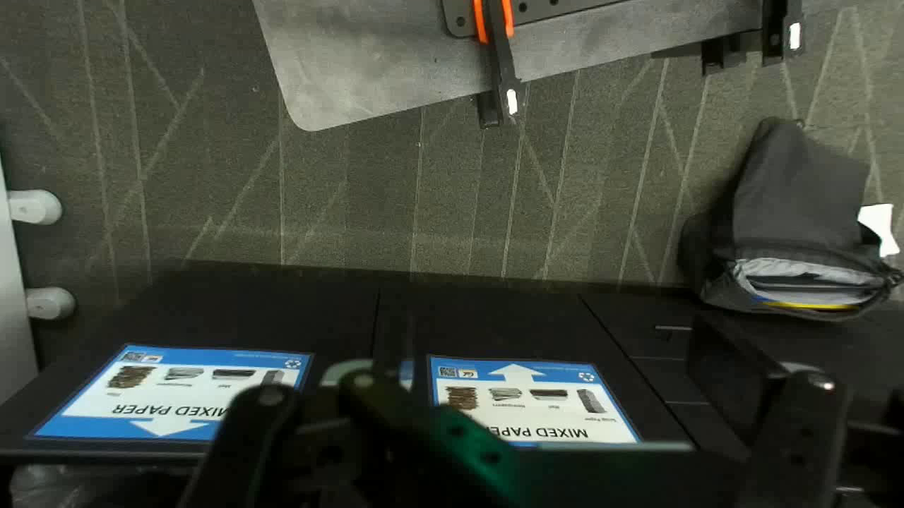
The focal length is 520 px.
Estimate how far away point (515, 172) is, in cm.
121.6
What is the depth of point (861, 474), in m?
0.113
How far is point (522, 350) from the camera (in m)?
0.919
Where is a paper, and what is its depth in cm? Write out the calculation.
Location: (541, 401)
Endpoints: (433, 398), (619, 407)
Size in pixels = √((619 - 433)² + (407 - 398)²) = 186 px
Physical size ≈ 27.7 cm
Depth = focal length × physical size / size in pixels = 520 × 27.7 / 186 = 77.4 cm
